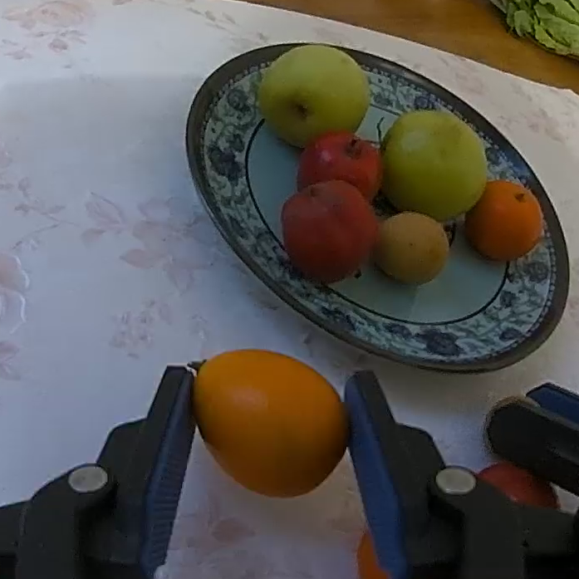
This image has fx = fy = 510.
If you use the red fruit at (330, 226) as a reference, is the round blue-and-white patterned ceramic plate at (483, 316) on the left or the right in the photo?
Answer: Right
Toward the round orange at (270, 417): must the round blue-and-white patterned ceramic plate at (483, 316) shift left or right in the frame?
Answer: Left
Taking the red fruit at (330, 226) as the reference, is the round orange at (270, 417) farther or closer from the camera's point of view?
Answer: Closer
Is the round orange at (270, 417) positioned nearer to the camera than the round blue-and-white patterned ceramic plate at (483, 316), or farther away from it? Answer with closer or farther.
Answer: Closer
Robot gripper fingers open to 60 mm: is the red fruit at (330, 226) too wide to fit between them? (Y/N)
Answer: N
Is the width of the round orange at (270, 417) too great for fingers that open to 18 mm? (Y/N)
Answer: Y
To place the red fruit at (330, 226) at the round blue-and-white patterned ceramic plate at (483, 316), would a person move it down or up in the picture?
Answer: Down
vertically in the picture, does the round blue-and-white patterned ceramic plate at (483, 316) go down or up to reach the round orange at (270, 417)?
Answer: Down
